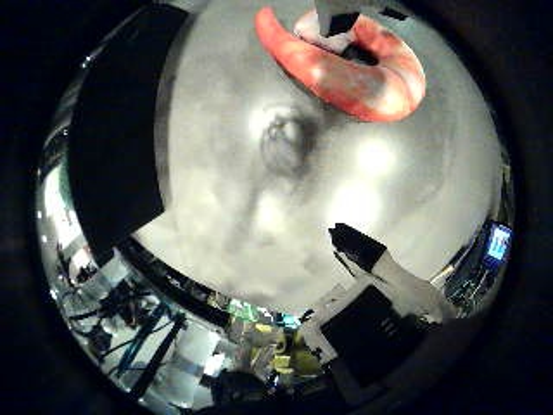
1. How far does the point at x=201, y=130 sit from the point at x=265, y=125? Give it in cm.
They're about 7.4 centimetres apart.
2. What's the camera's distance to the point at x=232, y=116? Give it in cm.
About 11.0 centimetres from the camera.
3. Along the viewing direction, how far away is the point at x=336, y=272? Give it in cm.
It's 15.8 centimetres away.
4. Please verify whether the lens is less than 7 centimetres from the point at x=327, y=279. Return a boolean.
false
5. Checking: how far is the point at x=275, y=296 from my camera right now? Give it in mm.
Somewhere near 206 millimetres.
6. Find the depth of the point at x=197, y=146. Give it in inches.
Looks like 5.0 inches.
